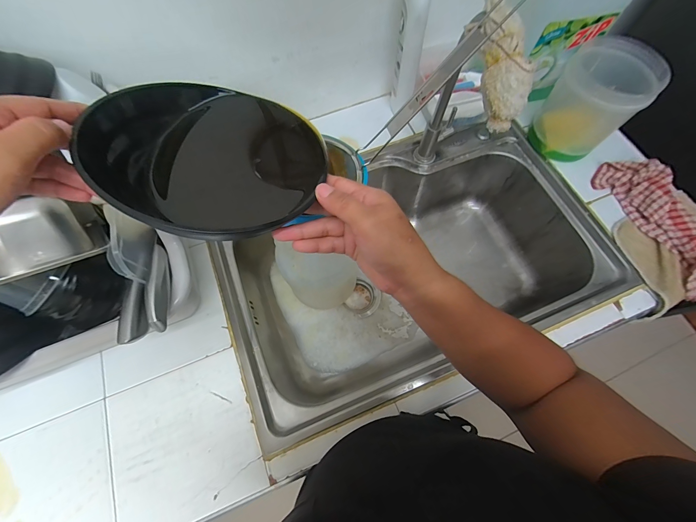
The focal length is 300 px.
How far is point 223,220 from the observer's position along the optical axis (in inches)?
25.37

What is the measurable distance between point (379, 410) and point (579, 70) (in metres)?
0.63

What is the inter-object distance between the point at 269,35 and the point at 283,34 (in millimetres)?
25

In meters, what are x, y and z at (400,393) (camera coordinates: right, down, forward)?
(0.079, 0.199, 0.448)

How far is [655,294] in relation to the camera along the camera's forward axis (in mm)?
495

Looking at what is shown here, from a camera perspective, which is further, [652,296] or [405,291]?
[652,296]

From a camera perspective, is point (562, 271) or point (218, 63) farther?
point (562, 271)

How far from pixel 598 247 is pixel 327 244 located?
1.826 feet

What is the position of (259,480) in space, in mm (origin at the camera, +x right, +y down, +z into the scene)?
(-119, 295, 400)

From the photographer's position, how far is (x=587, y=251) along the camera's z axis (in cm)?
56.1

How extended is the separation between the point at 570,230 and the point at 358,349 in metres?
0.49

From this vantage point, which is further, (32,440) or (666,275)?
(666,275)

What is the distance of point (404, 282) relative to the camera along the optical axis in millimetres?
229

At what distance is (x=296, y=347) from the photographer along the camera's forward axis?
62.5 centimetres

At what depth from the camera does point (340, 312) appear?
68.1 cm

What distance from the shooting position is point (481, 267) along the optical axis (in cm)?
73.1

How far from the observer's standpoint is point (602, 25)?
511mm

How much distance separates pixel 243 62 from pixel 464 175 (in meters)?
0.51

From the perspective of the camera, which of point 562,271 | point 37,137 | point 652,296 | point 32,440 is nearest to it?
point 37,137

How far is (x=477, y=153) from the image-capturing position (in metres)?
0.64

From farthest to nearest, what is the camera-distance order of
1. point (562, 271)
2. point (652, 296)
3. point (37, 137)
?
1. point (562, 271)
2. point (652, 296)
3. point (37, 137)

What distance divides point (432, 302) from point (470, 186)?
1.902ft

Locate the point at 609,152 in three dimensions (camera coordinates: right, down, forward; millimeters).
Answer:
(599, -248, 681)
